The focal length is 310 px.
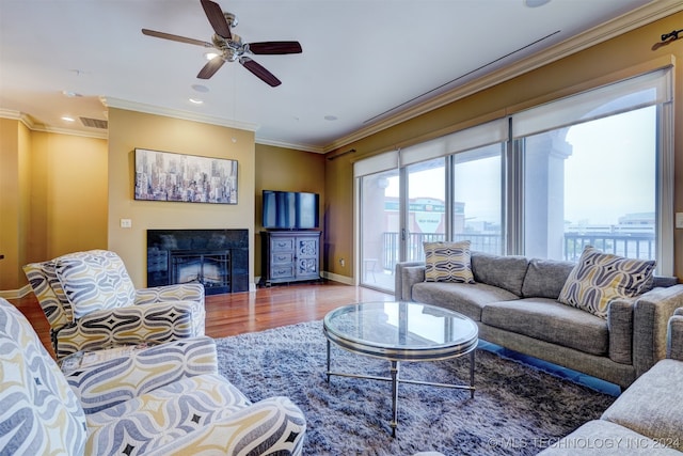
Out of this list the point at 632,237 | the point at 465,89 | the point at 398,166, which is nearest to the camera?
the point at 632,237

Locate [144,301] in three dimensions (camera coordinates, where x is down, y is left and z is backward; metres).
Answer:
(0.53, 1.43, -2.23)

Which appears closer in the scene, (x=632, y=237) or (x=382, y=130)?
(x=632, y=237)

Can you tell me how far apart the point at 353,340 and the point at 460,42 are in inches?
104

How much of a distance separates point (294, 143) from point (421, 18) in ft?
12.9

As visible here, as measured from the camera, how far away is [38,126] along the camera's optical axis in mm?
4766

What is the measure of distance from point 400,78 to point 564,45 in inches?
58.0

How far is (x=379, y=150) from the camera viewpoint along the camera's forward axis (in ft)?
16.0

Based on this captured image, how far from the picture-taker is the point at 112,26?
8.16 ft

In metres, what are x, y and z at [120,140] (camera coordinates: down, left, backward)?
(-1.14, 2.88, -4.00)

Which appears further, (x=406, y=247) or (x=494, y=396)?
(x=406, y=247)

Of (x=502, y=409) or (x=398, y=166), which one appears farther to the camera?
(x=398, y=166)

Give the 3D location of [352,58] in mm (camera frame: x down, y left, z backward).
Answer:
(-1640, -108, -2969)

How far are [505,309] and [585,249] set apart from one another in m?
0.83

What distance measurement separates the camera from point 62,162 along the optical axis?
4.92m

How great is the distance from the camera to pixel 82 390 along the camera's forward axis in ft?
3.59

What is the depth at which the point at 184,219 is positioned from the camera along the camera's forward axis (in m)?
4.45

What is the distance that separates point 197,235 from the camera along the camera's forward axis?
14.8 feet

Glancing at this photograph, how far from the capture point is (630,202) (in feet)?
8.26

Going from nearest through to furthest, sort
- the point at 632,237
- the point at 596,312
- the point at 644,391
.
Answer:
the point at 644,391
the point at 596,312
the point at 632,237

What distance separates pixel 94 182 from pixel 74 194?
346 millimetres

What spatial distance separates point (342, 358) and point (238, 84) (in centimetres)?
311

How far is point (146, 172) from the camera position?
413cm
